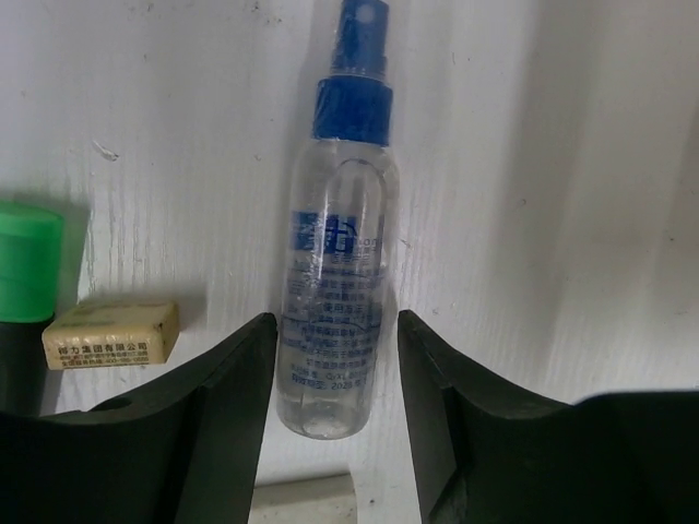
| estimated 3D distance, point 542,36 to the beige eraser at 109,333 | 16.6 cm |
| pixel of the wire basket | not found |
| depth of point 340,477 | 17.4 cm |
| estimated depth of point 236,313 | 15.0 cm |
